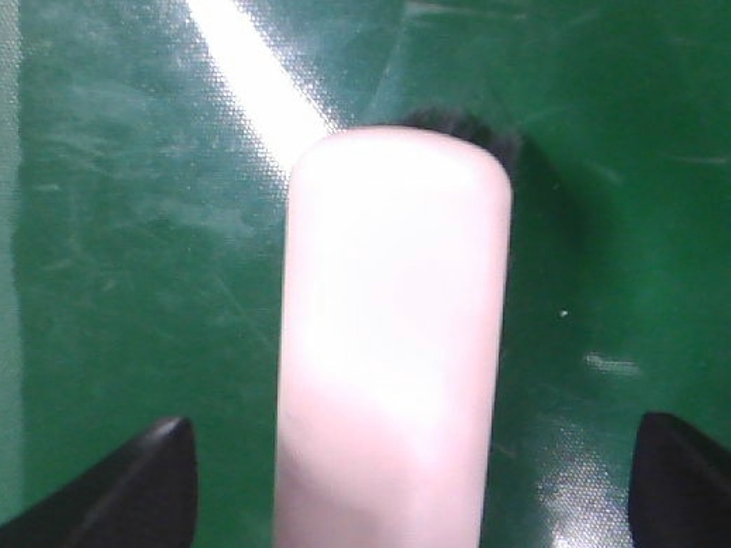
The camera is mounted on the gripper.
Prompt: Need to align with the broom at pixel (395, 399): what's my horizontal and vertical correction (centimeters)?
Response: left by 0.3 and up by 1.2

